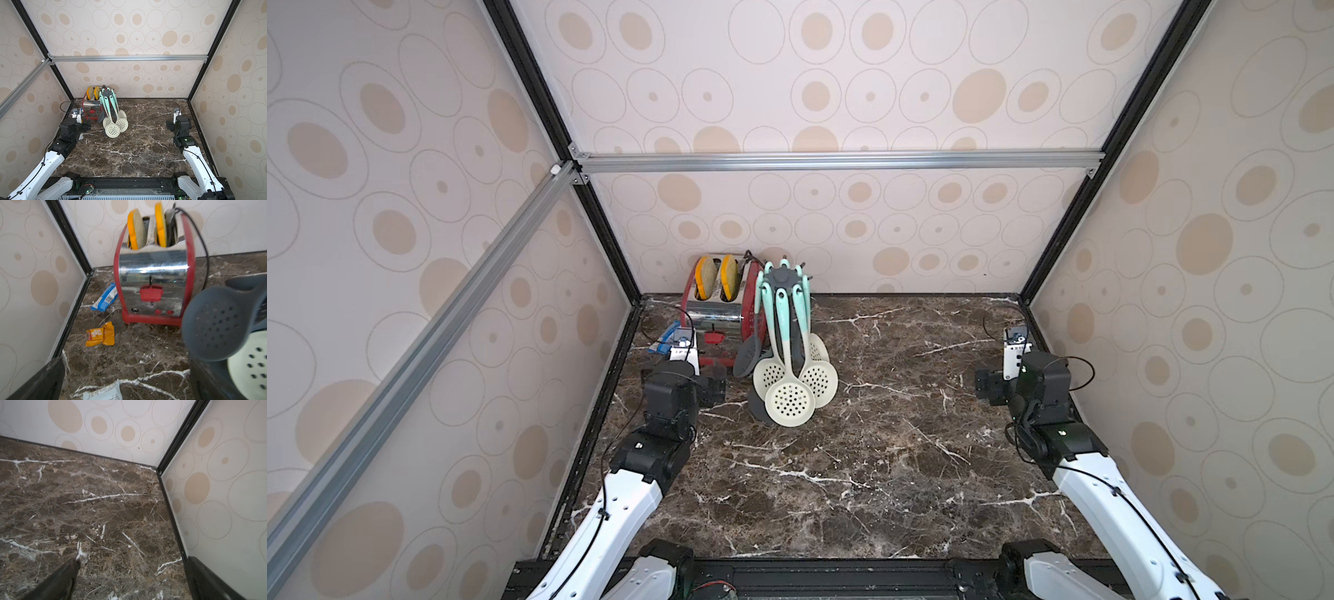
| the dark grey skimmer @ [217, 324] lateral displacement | Right: 11.9 cm. |
